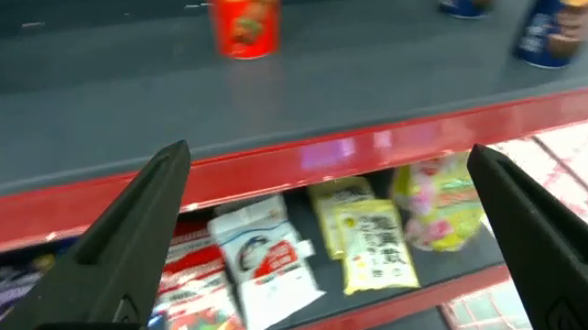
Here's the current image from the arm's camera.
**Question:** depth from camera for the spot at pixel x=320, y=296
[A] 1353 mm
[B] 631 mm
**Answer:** B

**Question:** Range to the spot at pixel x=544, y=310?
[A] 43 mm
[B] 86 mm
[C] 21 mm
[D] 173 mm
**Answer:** B

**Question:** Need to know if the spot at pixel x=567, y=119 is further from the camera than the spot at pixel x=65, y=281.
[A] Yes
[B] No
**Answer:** A

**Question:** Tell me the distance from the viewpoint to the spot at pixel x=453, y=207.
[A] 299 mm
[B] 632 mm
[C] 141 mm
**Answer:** B

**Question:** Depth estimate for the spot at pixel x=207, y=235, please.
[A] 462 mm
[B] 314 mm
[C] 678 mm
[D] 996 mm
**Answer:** C

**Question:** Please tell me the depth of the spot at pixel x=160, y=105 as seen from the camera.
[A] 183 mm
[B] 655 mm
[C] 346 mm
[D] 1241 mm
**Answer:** C

